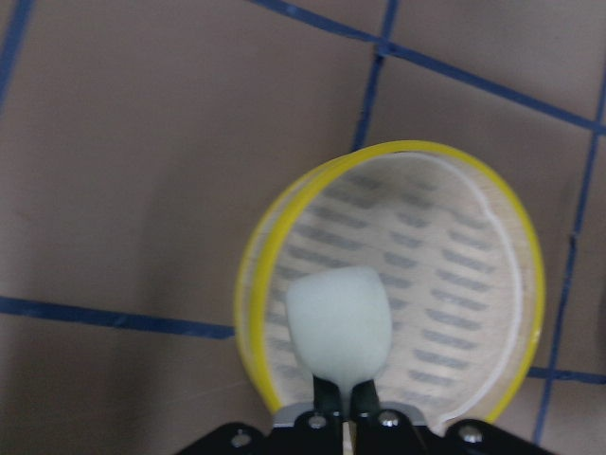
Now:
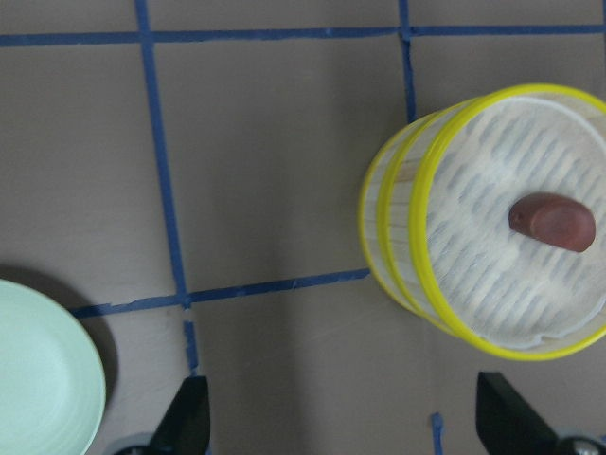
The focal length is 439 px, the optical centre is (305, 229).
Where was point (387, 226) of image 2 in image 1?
[271, 268]
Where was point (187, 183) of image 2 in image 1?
[9, 126]
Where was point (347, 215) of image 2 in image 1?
[231, 244]
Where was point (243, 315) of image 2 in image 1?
[31, 343]
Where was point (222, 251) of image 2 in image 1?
[30, 240]
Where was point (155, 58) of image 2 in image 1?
out of view
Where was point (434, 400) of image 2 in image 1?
out of view
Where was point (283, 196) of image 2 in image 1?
[149, 191]
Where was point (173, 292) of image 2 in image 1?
out of view
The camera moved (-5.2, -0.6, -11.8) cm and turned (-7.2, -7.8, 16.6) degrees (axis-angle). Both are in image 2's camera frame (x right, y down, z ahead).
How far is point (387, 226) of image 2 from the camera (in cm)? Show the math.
In image 1: (271, 268)
Lens distortion: small
With the camera's turn undone = (271, 268) rotated by (7.2, 7.8, -16.6) degrees = (335, 213)
Disparity in x = 335 − 387 = -52 px
Pixels from centre = 335 − 305 = 30 px
Depth = (focal length × move right − pixels from centre × move ahead) / disparity = (439 × (-5.2) − 30 × (-11.8)) / (-52) = (-2282.8 − (-354)) / (-52) = -1928.8 / (-52) = 37.1 cm
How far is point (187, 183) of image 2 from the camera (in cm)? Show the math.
In image 1: (9, 126)
Lens distortion: small
With the camera's turn undone = (9, 126) rotated by (7.2, 7.8, -16.6) degrees = (60, 155)
Disparity in x = 60 − 187 = -127 px
Pixels from centre = 60 − 305 = -245 px
Depth = (focal length × move right − pixels from centre × move ahead) / disparity = (439 × (-5.2) − (-245) × (-11.8)) / (-127) = (-2282.8 − 2891) / (-127) = -5173.8 / (-127) = 40.7 cm
